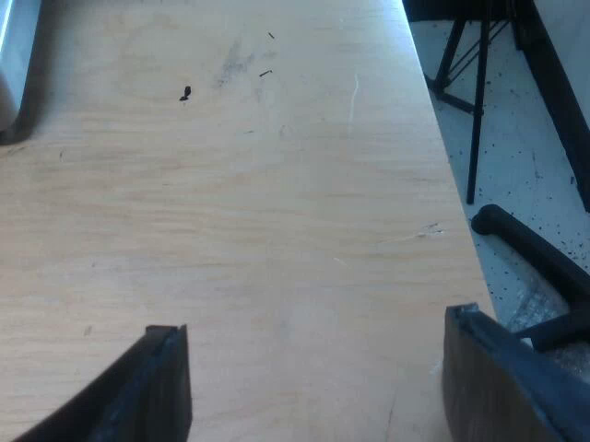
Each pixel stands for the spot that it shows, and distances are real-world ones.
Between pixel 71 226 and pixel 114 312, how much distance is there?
61 millimetres

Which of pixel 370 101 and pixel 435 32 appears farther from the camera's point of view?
pixel 435 32

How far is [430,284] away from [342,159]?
0.317 feet

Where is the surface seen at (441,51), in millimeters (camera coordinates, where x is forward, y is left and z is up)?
(1462, -355, 465)

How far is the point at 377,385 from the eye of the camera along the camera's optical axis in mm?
281

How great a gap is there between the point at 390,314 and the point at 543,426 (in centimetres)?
22.4

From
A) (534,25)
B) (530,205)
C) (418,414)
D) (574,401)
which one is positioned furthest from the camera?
(534,25)

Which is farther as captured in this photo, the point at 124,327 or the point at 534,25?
the point at 534,25

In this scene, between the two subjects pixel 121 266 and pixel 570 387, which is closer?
pixel 570 387

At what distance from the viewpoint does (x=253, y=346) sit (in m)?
0.288

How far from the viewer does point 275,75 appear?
38.7 cm

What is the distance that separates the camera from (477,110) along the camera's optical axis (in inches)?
48.54

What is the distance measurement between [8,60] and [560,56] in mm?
1317

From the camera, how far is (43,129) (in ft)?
1.165

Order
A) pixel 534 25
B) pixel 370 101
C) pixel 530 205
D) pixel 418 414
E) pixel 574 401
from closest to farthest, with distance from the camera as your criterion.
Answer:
pixel 574 401, pixel 418 414, pixel 370 101, pixel 530 205, pixel 534 25

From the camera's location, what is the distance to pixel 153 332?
10.8 centimetres

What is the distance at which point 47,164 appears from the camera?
341 mm

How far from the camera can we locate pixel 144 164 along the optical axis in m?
0.345

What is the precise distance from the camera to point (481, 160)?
130.2 centimetres

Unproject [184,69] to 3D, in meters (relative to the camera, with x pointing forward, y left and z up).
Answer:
(0.387, 0.081, 0.111)

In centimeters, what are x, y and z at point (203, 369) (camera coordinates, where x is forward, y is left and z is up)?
(28.1, 5.0, -6.9)

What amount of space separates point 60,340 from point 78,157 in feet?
0.382

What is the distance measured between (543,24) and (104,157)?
1343 millimetres
